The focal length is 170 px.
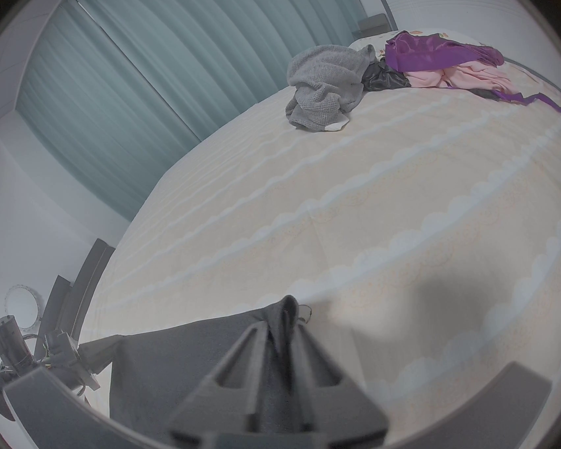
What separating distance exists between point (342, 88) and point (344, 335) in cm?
34.3

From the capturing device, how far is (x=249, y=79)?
1043 millimetres

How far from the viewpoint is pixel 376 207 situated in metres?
0.130

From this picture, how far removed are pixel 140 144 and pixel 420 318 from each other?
6.615ft

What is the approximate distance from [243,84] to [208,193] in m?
1.250

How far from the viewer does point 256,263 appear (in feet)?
0.508

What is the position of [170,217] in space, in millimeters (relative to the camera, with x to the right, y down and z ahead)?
(-270, -19, 373)

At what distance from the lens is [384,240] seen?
11.1cm

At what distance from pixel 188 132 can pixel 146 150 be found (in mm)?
501

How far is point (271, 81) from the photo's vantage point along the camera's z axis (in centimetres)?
107.4

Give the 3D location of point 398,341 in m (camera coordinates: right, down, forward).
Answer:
(0.066, 0.063, 0.071)

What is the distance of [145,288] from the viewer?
0.779 ft

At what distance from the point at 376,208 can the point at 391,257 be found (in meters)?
0.044

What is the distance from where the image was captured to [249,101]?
1167 mm

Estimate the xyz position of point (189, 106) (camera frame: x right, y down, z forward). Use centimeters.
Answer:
(-71.9, -95.9, 111.7)

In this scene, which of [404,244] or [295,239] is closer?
[404,244]

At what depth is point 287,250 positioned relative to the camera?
0.482ft

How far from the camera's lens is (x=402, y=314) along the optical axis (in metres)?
0.079

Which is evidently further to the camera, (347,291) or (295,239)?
(295,239)

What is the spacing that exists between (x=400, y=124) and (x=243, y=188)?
0.240 m

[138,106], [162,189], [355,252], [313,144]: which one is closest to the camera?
[355,252]

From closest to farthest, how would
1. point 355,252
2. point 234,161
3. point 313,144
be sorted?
point 355,252, point 313,144, point 234,161

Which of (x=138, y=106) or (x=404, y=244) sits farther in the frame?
(x=138, y=106)
